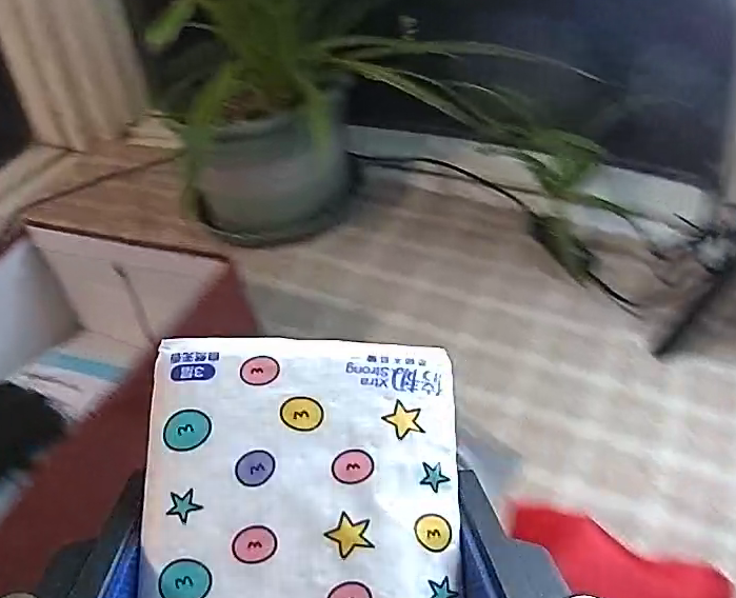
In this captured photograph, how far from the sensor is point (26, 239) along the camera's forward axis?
41.2 centimetres

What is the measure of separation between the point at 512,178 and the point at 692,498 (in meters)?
0.315

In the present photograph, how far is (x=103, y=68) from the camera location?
2.211 feet

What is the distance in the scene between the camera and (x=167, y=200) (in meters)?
0.605

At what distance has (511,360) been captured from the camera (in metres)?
0.403

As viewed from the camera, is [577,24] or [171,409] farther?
[577,24]

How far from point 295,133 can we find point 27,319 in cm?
24.0

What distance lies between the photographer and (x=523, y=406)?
0.373 metres

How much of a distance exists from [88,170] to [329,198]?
33.6cm

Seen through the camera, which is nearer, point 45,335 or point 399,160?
point 45,335

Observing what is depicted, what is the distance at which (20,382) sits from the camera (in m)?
0.378

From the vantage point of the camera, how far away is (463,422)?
14.53 inches

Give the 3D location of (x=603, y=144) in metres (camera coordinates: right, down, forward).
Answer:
(0.199, -0.128, 0.509)

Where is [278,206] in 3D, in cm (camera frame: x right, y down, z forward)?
(-7.0, -7.2, 50.4)

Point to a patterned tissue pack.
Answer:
(298, 556)

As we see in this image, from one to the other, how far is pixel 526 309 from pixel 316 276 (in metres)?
0.159

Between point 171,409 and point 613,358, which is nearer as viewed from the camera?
point 171,409

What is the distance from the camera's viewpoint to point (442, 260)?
0.488 m
